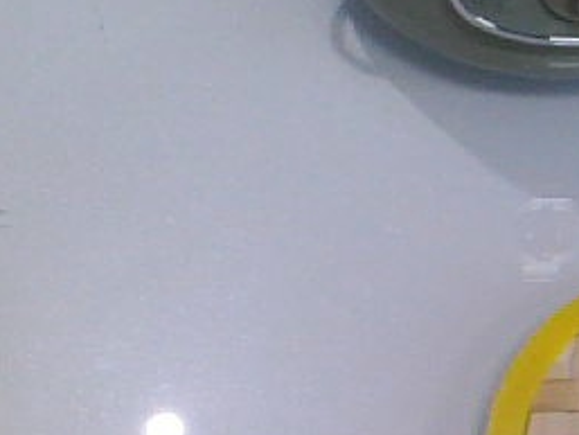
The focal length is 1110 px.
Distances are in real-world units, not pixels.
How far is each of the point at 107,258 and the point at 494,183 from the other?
18.2cm

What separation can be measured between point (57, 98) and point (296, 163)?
0.13 metres

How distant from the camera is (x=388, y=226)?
1.667 ft

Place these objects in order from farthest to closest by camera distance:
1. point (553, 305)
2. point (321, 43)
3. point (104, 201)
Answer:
point (321, 43) > point (104, 201) > point (553, 305)

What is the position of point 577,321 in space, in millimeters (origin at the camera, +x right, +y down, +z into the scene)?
(117, 42, 441)

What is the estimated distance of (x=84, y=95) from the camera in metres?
0.58

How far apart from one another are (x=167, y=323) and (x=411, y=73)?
192 mm

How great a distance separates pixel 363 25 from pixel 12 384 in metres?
0.27

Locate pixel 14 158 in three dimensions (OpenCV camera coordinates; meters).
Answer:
(-0.131, -0.027, 0.552)

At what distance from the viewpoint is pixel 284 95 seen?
0.57 metres

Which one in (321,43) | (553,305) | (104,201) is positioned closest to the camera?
(553,305)

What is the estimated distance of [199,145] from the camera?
550mm

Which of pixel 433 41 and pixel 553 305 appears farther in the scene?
pixel 433 41

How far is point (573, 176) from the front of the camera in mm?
521

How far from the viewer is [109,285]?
0.50 m

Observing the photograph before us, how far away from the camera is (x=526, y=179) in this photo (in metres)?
0.52

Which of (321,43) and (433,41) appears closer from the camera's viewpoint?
(433,41)

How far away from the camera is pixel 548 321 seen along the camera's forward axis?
0.45 meters

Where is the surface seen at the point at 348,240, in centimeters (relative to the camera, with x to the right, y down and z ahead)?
(2.7, 1.0, 50.5)

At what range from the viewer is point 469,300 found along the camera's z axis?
1.566ft

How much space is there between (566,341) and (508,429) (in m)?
0.05

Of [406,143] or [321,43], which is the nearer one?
[406,143]
